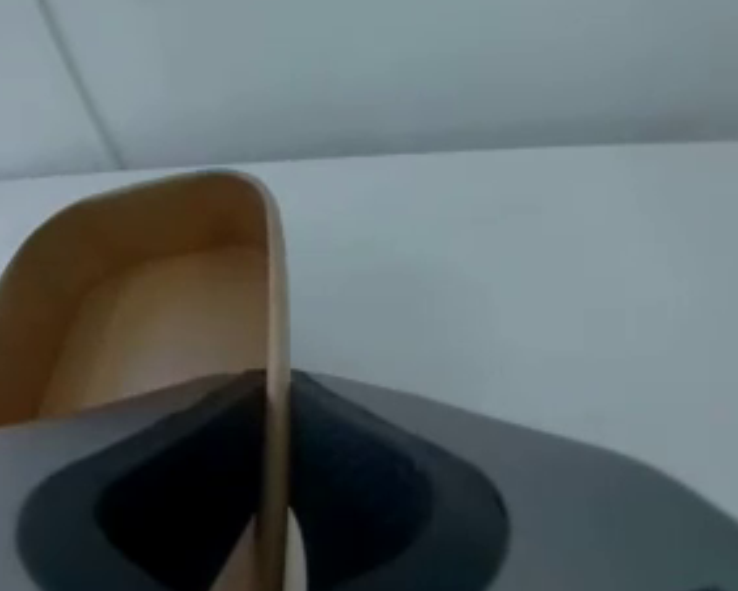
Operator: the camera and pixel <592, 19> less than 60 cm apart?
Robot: yes
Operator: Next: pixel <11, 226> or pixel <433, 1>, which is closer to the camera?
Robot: pixel <433, 1>
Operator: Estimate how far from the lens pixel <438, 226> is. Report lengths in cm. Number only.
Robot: 26.5
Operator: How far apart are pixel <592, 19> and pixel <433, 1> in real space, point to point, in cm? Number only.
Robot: 14.3
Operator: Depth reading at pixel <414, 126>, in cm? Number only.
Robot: 36.0
